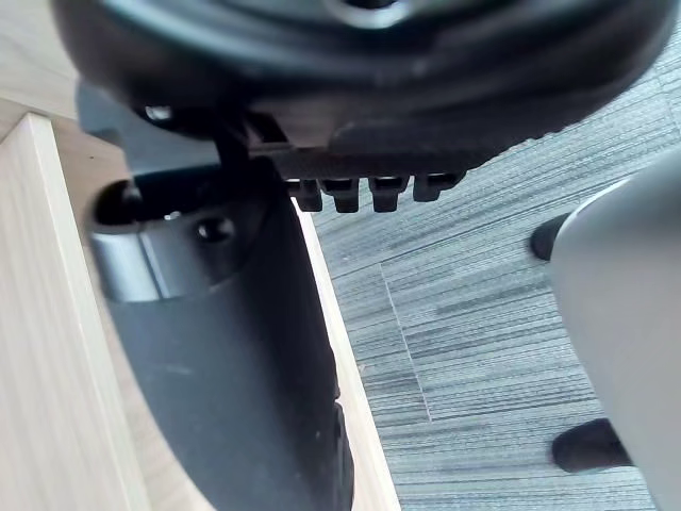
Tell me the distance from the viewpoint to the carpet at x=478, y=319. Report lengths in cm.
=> It's roughly 55.8 cm from the lens.
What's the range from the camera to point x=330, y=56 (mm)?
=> It's roughly 42 mm from the lens.
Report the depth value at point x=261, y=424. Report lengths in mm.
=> Looks like 59 mm.
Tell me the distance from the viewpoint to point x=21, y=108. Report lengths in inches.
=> Close to 10.5 in.
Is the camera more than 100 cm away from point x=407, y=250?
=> no
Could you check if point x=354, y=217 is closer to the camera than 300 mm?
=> no
